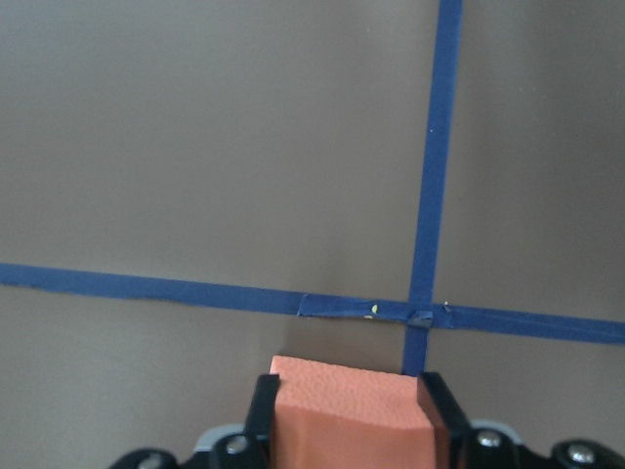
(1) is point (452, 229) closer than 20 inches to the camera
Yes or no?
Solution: yes
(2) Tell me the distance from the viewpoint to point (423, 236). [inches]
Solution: 7.4
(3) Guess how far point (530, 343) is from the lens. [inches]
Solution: 7.4
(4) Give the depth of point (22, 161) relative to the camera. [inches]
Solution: 7.3
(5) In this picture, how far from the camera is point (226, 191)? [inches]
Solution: 7.4
